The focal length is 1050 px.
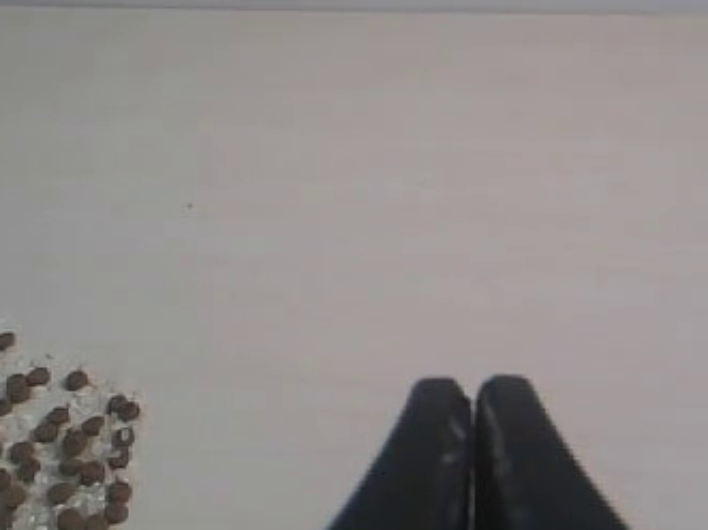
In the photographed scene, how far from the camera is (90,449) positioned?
15.56 inches

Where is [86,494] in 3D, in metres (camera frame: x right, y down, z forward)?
(-0.089, 0.076, 0.379)

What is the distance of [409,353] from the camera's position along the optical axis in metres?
0.416

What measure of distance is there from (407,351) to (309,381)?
39 millimetres

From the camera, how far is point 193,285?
1.522 feet

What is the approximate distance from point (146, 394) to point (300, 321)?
0.214 ft

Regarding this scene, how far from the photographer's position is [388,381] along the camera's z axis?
1.328 ft

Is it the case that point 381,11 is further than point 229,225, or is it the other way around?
point 381,11

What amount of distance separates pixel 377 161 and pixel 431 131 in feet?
0.125

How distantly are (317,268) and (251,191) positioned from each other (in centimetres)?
7.4

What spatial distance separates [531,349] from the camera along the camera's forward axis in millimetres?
410

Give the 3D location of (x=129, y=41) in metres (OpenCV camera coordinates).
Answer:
(-0.139, -0.140, 0.668)

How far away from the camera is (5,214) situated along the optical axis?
52.2 cm

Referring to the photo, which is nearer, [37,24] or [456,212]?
[456,212]

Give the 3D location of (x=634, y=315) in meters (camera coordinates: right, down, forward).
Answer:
(0.113, 0.021, 0.419)

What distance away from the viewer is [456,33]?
0.642 m

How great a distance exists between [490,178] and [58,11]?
355 mm

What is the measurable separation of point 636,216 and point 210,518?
230 mm

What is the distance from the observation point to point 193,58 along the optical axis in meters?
0.641

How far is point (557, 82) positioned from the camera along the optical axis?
581 millimetres

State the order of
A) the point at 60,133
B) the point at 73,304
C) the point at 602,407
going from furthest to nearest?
the point at 60,133, the point at 73,304, the point at 602,407

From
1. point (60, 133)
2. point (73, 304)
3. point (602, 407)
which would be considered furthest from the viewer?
point (60, 133)

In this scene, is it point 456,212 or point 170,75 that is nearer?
point 456,212
